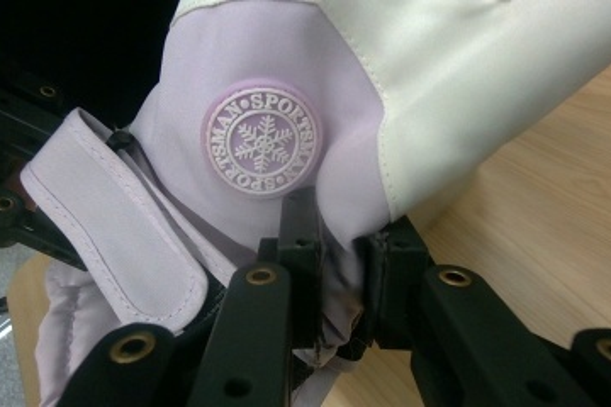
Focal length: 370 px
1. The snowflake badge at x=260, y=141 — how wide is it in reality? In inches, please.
1.1 in
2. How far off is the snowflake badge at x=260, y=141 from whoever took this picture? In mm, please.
91 mm
